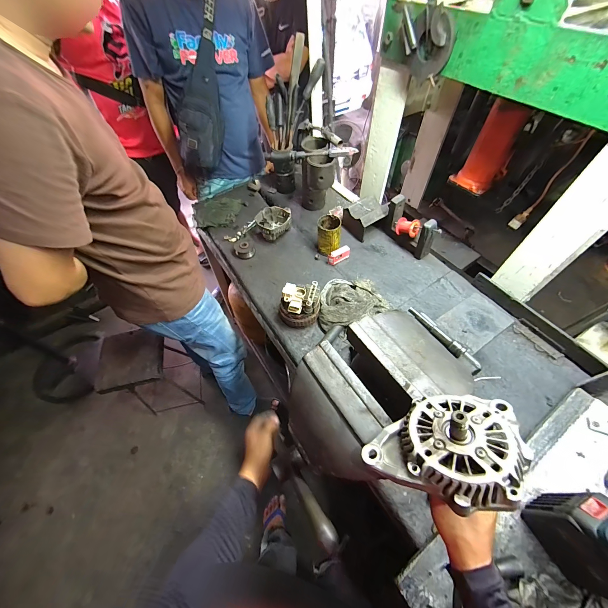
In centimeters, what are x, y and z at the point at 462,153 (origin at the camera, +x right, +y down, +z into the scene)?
(56.8, -53.7, 95.2)

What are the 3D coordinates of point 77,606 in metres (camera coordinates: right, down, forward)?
(-0.944, 1.264, 1.101)

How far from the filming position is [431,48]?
2.311 ft

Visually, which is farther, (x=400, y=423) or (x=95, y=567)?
(x=95, y=567)

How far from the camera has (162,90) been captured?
104.3cm

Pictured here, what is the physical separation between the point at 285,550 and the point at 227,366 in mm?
641

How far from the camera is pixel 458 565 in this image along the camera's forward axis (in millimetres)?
286

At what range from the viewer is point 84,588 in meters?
1.129

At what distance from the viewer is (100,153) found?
48.4 centimetres

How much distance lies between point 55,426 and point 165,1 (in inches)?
79.00

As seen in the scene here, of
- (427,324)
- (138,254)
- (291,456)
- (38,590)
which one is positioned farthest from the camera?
(38,590)

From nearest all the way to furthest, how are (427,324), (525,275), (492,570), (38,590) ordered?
(492,570) → (427,324) → (525,275) → (38,590)

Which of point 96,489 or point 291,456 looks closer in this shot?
point 291,456

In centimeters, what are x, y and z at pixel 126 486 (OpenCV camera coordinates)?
(-85.3, 88.2, 127.3)

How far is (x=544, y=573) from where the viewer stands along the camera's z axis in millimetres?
438

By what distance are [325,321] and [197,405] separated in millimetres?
1110

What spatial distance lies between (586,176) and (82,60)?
5.629 ft

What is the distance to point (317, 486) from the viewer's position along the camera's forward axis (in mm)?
1275

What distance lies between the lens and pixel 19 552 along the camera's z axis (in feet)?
3.763

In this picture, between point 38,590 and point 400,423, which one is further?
point 38,590

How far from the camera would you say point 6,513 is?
4.087ft

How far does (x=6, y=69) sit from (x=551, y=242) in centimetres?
112.8

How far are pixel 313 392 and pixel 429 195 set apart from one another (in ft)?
5.339
